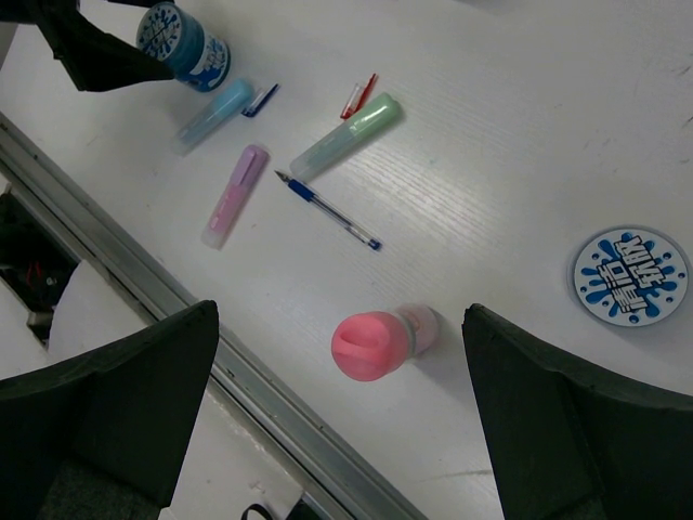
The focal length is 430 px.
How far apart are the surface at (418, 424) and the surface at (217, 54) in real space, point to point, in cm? 42.0
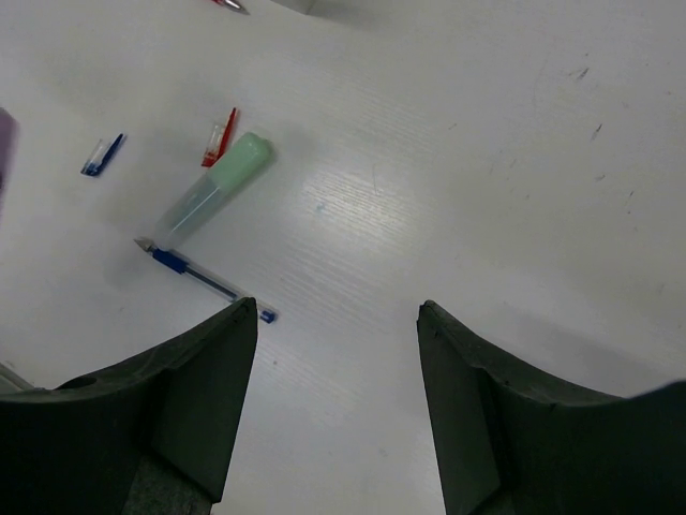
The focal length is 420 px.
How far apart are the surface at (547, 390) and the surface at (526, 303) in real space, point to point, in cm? 21.1
